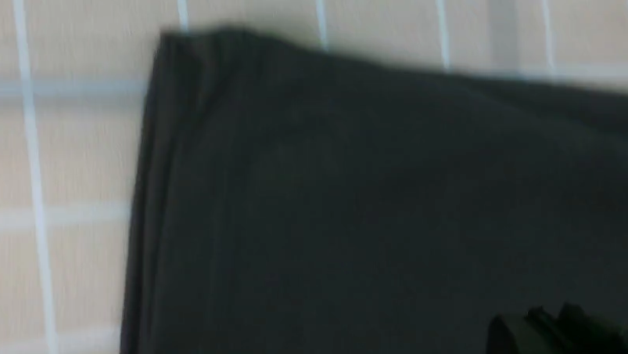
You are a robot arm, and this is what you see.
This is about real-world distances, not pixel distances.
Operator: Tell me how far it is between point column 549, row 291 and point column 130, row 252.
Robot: approx. 0.158 metres
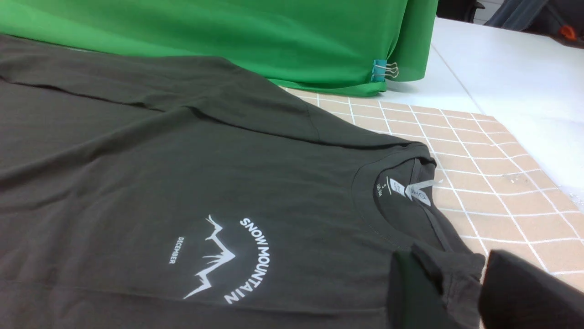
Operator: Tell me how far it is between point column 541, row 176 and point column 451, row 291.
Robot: approx. 0.256 metres
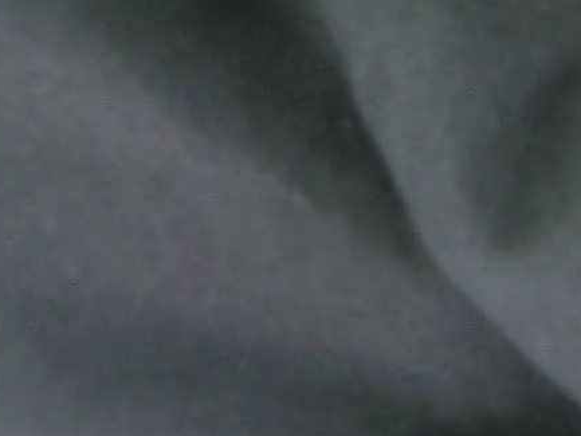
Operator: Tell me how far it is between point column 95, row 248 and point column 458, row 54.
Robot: approx. 0.041 metres
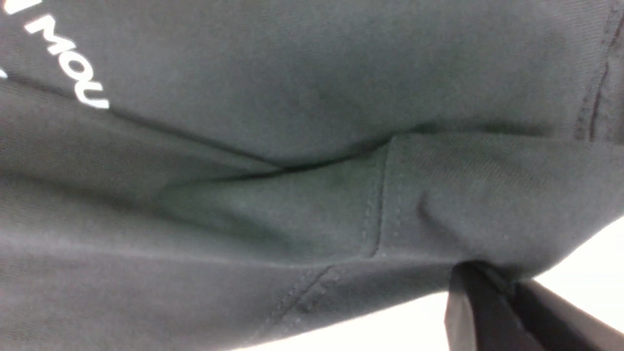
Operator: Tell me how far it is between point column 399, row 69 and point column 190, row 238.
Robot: approx. 0.074 metres
